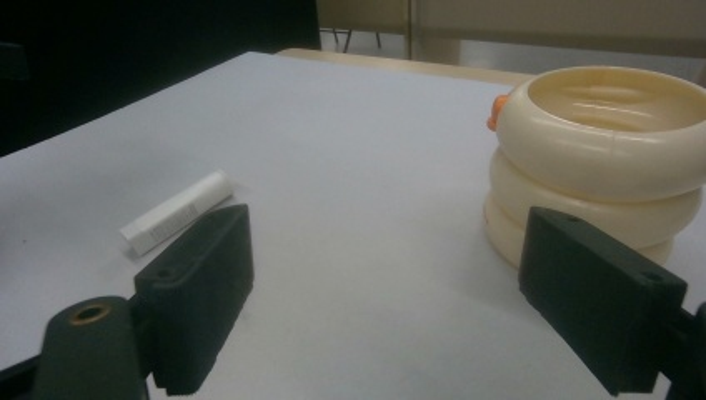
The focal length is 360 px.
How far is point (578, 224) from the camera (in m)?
0.083
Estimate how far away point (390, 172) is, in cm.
32.3
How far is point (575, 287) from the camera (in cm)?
7.7
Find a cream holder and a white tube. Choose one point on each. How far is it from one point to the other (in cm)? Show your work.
Cream holder: at (598, 159), depth ≈ 15.8 cm
White tube: at (167, 219), depth ≈ 27.8 cm
Gap in the image plane ≈ 25.3 cm
Depth gap = 27.8 − 15.8 = 12.0 cm
Straight-line distance = √(gap in the image plane² + depth gap²) = √(25.3² + 12.0²) = 28.0 cm
